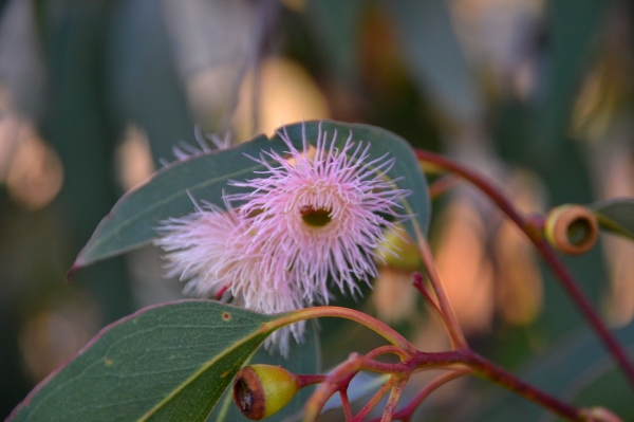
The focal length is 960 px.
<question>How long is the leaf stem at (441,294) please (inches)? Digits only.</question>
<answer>0.8</answer>
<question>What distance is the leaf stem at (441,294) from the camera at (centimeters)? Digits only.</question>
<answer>15.1</answer>
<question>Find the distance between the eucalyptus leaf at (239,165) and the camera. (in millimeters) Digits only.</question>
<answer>150</answer>
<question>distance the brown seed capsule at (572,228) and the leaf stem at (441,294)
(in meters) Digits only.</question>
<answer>0.030</answer>
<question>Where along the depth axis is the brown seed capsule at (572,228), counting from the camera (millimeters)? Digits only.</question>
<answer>164</answer>
